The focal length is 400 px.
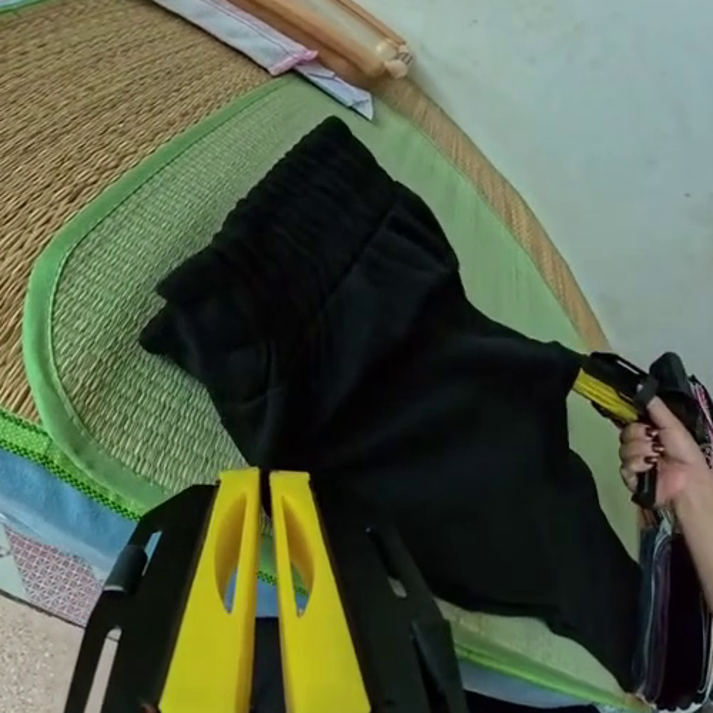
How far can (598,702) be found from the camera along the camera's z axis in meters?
0.454

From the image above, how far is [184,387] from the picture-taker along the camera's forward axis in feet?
0.647

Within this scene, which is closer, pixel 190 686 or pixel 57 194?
pixel 190 686

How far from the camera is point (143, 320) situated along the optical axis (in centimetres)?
19.6

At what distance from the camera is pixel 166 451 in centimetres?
17.5

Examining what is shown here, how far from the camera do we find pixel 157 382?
0.188m

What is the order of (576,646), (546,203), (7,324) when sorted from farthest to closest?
(546,203)
(576,646)
(7,324)

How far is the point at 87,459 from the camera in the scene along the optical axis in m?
0.145

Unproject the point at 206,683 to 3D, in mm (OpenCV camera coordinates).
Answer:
(-24, 53, 48)

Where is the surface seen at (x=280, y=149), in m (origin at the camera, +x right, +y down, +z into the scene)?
(-0.063, -0.205, 0.376)

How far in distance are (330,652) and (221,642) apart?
0.021 meters

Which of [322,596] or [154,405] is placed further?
[154,405]

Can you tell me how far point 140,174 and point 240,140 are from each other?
0.124m

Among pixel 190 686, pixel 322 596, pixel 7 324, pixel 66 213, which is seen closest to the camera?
pixel 190 686

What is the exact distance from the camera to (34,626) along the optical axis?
0.396 m

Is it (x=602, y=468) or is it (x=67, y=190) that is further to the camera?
(x=602, y=468)

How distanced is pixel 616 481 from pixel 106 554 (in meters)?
0.992

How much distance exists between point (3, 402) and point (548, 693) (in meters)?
0.622

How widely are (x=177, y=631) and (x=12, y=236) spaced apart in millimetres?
221

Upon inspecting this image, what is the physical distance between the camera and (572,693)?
0.391m

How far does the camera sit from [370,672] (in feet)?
0.183

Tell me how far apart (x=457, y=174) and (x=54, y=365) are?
2.405 feet

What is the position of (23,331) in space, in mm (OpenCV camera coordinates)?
(-150, -24, 149)
